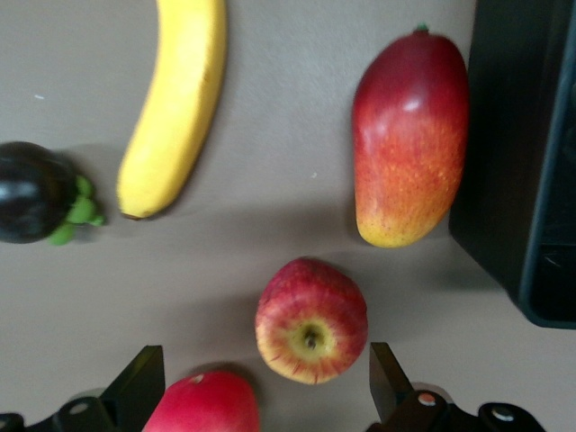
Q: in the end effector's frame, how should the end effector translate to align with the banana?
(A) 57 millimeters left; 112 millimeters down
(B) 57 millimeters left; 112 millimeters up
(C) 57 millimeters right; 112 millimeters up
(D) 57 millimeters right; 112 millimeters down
B
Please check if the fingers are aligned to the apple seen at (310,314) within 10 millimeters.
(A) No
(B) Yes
A
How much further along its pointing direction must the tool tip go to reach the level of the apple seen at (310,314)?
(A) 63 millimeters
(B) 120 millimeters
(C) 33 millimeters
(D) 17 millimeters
C
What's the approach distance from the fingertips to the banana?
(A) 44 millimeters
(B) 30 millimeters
A
